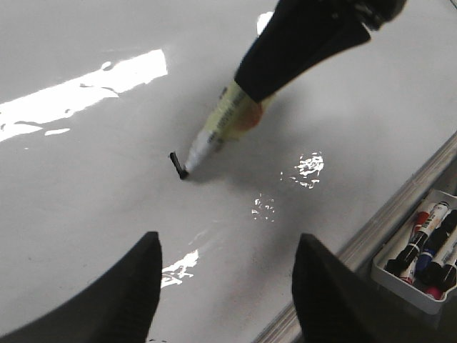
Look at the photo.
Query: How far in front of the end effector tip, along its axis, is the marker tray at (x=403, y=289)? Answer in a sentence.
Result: The gripper's remaining advance to be level with the marker tray at (x=403, y=289) is 9.6 in.
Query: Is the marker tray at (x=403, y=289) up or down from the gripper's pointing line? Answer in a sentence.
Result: To aim directly at the marker tray at (x=403, y=289), the end effector must shift, in its own frame, down.
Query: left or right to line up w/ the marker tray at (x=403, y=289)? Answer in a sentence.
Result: For alignment with the marker tray at (x=403, y=289), the direction of travel is right.
